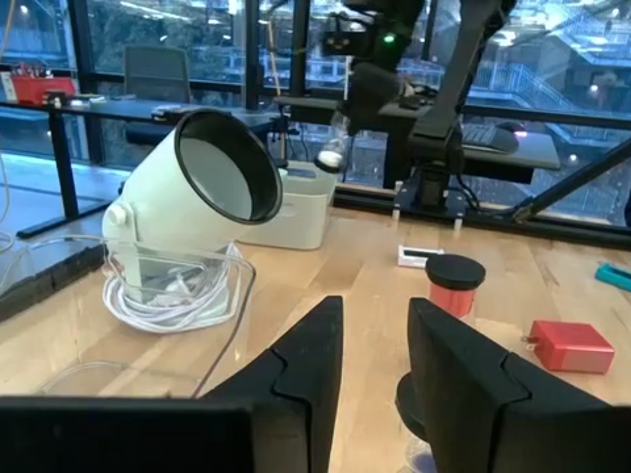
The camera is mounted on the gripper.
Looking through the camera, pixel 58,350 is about 36.4 cm away.
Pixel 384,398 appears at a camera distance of 33.2 cm.
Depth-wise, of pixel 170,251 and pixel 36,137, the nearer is pixel 170,251.
